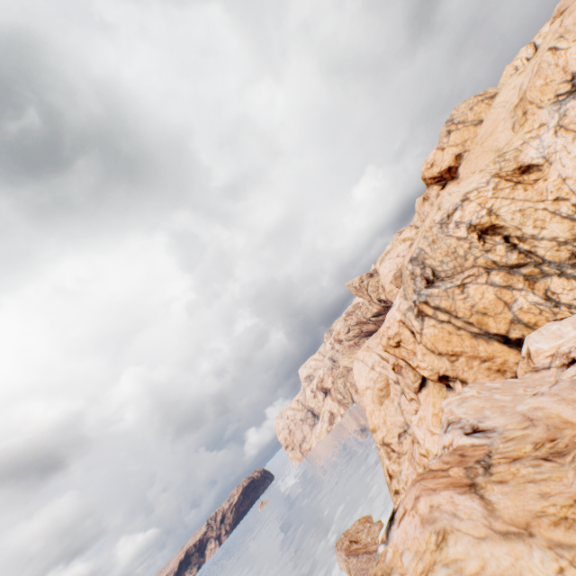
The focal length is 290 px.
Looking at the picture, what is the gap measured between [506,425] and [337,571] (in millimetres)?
50387

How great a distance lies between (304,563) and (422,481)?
65.1 metres

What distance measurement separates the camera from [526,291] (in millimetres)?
22031

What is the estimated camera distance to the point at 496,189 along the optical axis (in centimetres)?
2455

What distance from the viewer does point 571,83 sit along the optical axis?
75.3 feet

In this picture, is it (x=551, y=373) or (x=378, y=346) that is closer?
(x=551, y=373)

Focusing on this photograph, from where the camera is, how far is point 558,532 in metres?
7.06

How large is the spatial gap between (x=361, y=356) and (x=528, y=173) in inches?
1631

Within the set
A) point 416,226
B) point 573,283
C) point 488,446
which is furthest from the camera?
point 416,226

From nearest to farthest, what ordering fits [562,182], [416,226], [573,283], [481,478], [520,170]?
[481,478]
[573,283]
[562,182]
[520,170]
[416,226]

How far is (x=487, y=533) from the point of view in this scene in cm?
781

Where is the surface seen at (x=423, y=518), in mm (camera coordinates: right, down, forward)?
(4417, 7527, 9391)

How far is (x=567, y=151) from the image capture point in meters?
22.5

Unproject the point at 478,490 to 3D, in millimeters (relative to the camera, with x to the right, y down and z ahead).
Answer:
(6072, 6474, 9188)

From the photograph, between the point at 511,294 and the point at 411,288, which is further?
the point at 411,288

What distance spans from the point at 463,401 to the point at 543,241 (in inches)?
618

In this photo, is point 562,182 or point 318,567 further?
point 318,567

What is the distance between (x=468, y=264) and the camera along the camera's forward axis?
81.9ft

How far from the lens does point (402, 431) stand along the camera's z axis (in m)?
49.8

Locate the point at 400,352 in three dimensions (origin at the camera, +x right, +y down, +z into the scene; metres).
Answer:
(13.46, 7.67, 34.31)

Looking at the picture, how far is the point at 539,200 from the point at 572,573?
2537 cm

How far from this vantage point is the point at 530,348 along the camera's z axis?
55.5 ft

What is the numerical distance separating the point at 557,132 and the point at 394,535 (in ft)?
103
